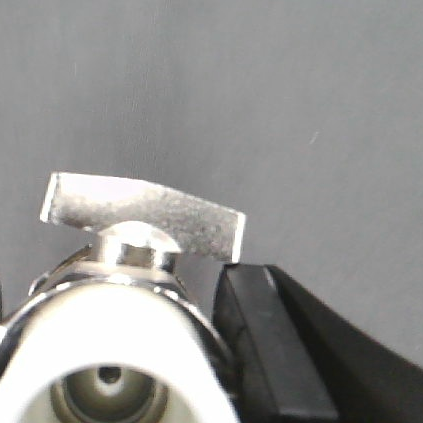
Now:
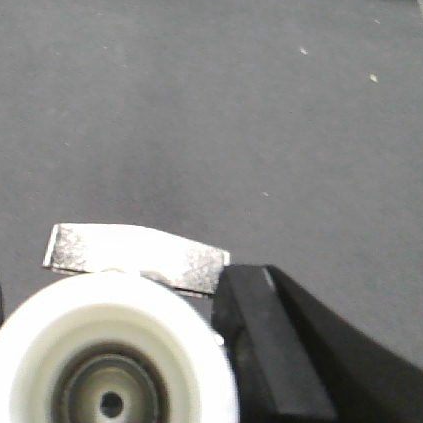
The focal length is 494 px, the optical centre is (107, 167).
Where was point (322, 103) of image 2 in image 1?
[387, 20]
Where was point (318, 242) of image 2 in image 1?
[370, 198]
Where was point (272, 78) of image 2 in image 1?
out of view
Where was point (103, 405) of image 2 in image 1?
moved
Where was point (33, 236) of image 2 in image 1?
[35, 185]
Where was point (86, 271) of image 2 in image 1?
moved
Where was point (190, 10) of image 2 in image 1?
out of view
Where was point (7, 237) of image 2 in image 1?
[5, 186]
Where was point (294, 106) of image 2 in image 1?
[353, 24]
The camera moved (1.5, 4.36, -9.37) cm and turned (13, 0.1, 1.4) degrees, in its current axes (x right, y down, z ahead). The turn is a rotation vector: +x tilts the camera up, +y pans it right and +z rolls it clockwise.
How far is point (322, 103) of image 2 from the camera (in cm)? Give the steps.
Match in image 1: (387, 20)
Lens distortion: small
Without the rotation = (387, 20) rotated by (-13, -0.1, -1.4) degrees = (372, 130)
Disparity in x = 372 - 322 = 50 px
Pixels from centre = 372 - 107 = 265 px
Depth = (focal length * move right - pixels from centre * move ahead) / disparity = (494 * 1.5 - 265 * (-9.37)) / 50 = (741 - (-2483.05)) / 50 = 3224.05 / 50 = 64.5 cm
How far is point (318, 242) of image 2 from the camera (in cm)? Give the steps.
Match in image 1: (370, 198)
Lens distortion: small
Without the rotation = (370, 198) rotated by (-13, -0.1, -1.4) degrees = (381, 307)
Disparity in y = 307 - 242 = 65 px
Pixels from centre = 307 - 167 = 140 px
Depth = (focal length * move down - pixels from centre * move ahead) / disparity = (494 * 4.36 - 140 * (-9.37)) / 65 = (2153.84 - (-1311.8)) / 65 = 3465.64 / 65 = 53.3 cm
